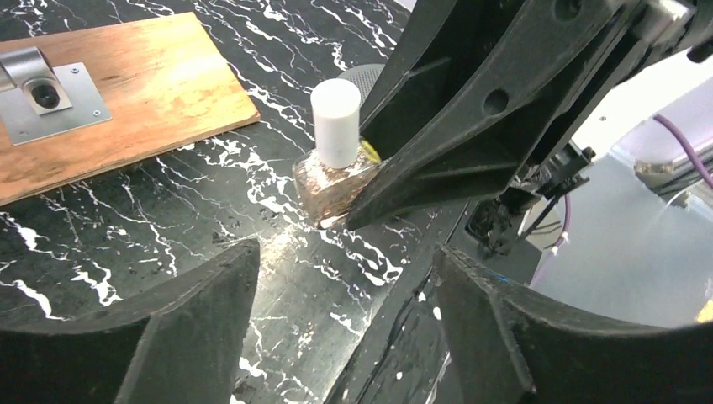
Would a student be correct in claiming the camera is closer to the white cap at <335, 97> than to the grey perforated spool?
Yes
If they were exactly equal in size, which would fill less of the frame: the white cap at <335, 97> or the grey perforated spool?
The grey perforated spool
